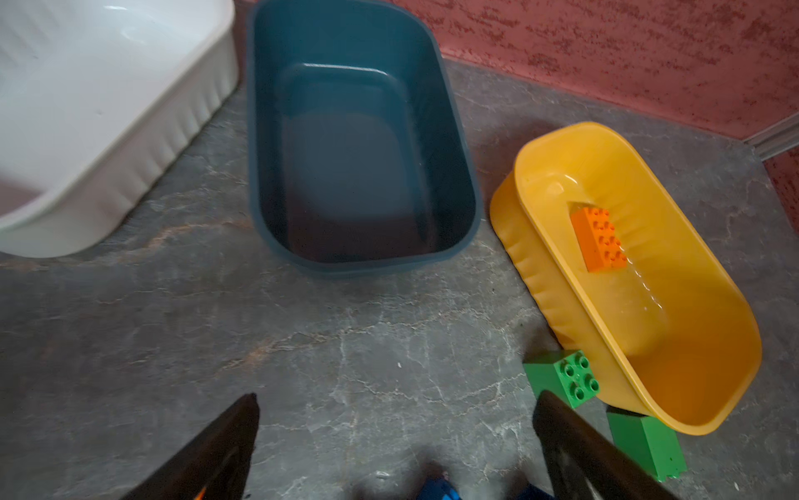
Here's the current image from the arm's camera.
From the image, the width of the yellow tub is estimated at 17.2 cm.
